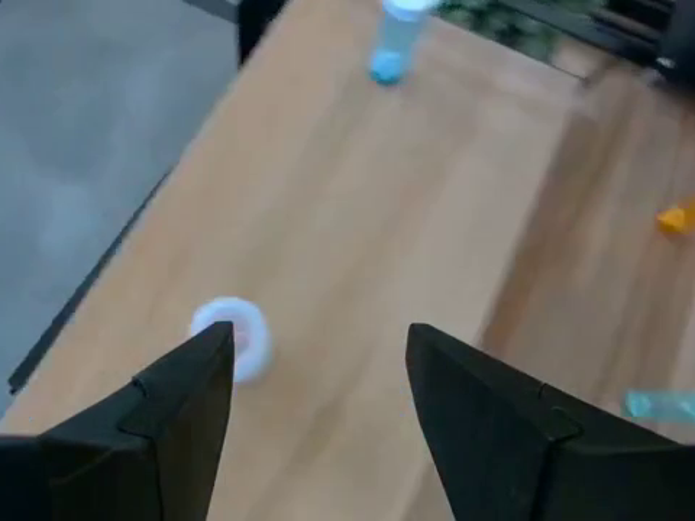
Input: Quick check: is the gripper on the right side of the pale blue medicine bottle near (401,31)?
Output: no
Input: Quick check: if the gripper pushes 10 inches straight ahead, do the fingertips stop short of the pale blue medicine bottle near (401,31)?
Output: no
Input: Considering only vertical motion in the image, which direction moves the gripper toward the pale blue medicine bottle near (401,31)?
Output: up
